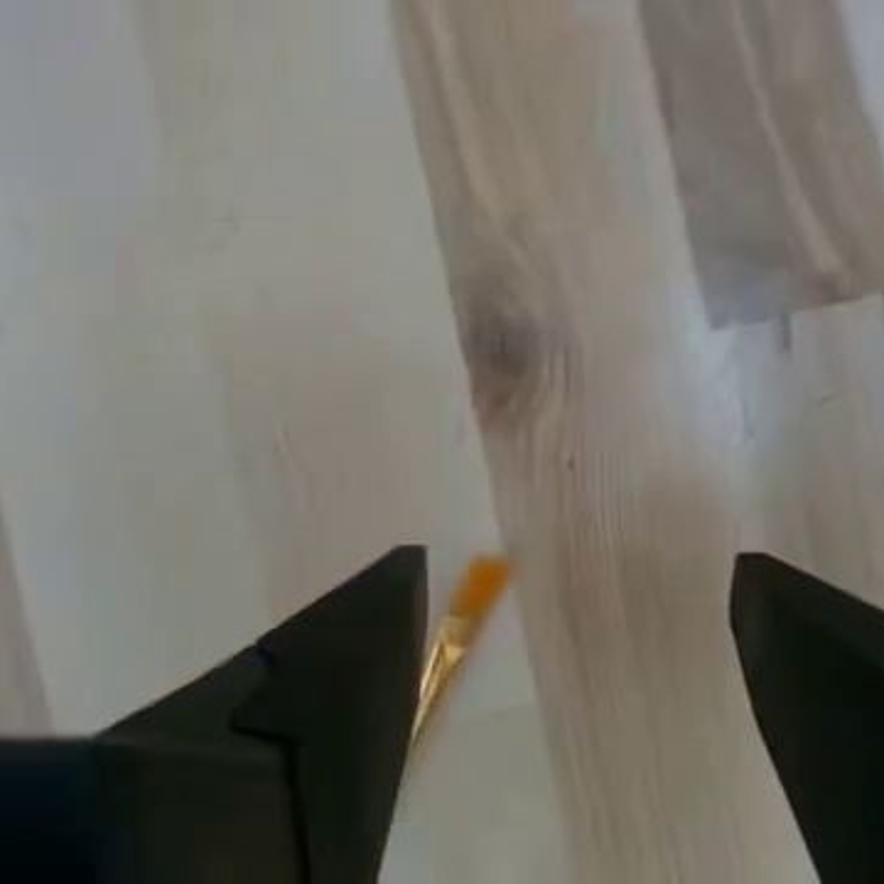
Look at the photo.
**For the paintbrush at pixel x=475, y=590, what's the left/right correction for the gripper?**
Looks like 1.7cm left.

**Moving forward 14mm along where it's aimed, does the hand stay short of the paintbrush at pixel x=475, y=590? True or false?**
true

